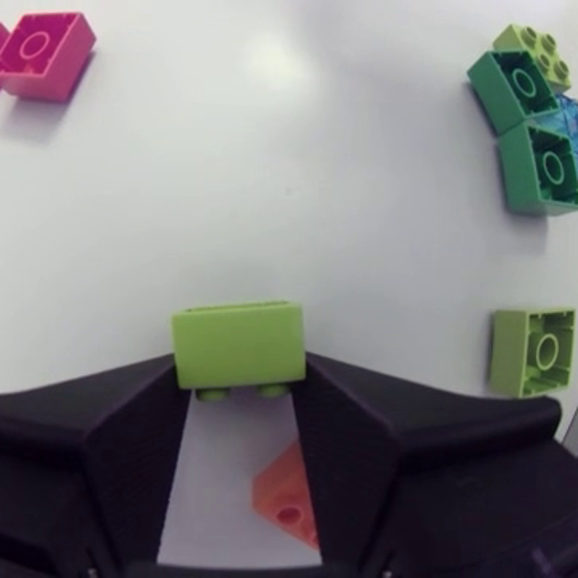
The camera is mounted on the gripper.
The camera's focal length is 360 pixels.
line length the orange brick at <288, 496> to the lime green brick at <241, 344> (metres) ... 0.05
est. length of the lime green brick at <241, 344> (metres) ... 0.03
